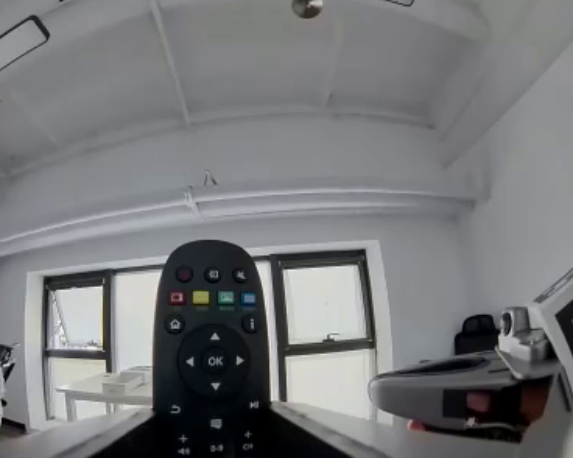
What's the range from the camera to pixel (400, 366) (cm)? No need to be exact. Approx. 178cm.
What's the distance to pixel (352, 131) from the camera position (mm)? Approx. 2479mm.
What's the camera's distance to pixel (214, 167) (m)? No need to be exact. Approx. 2.03m.
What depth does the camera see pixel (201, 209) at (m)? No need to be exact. Approx. 1.66m.
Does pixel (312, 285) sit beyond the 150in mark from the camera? No.
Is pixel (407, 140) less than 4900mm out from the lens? Yes.
